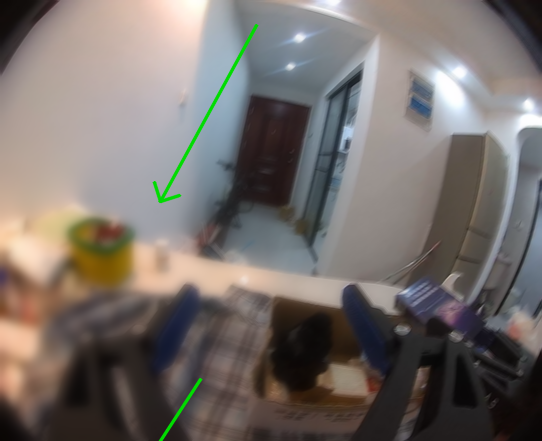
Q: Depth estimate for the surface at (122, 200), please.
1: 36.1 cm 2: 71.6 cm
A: 2
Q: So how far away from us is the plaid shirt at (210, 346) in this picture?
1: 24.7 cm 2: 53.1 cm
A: 1
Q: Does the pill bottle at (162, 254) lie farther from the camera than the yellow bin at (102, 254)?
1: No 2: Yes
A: 2
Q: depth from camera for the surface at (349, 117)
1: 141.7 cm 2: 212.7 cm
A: 2
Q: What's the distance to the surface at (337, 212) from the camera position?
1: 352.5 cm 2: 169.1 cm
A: 2
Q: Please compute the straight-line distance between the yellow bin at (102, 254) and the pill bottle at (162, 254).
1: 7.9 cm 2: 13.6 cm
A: 2
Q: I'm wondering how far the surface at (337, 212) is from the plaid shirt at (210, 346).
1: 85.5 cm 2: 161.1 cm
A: 2
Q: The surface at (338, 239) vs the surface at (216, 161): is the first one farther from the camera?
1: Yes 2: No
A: 2
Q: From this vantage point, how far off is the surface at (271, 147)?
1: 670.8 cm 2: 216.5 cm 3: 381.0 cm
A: 3
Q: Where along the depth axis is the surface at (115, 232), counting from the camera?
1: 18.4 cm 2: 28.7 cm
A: 2
